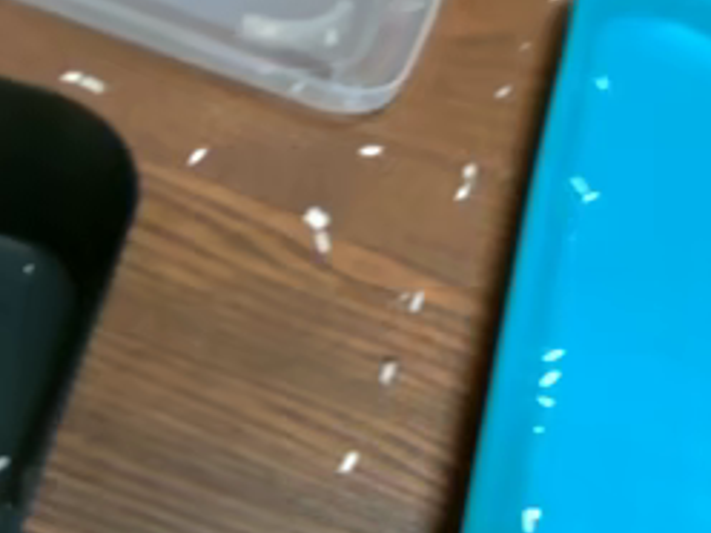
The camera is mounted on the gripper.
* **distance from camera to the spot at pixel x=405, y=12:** 30.6cm
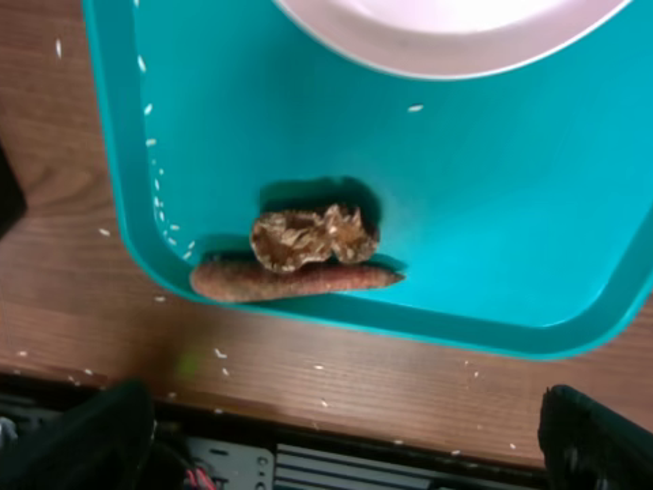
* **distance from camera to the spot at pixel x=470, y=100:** 20.9cm
